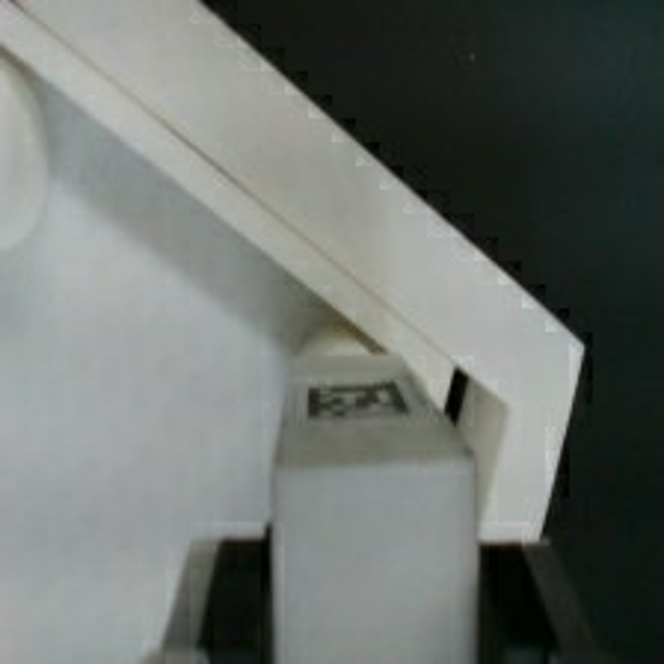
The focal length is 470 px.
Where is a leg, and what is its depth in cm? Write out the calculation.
Location: (372, 520)
Endpoints: (274, 500), (475, 500)
Apparent span = 475 - 274 = 201 px
Physical span ≈ 3.0 cm
Distance from the camera = focal length × physical span / apparent span = 470 × 3.0 / 201 = 7.0 cm
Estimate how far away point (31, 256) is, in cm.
14.4
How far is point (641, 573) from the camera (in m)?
0.188
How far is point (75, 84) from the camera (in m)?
0.120
